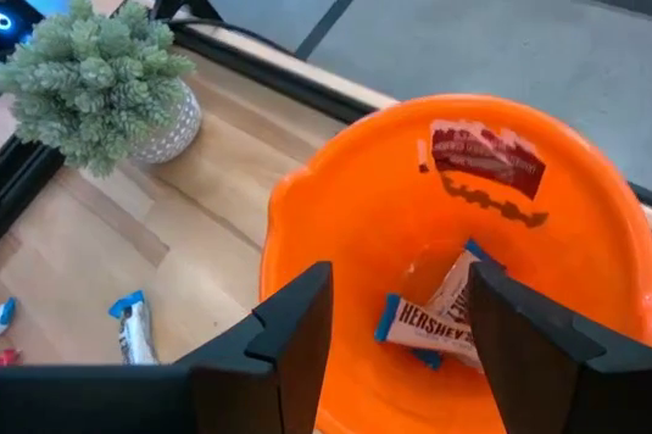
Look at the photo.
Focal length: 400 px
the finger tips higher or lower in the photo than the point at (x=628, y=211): lower
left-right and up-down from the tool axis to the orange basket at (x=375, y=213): left by 9 mm and down by 30 mm
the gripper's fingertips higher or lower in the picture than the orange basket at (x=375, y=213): lower
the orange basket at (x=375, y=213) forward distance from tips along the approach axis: 137 mm
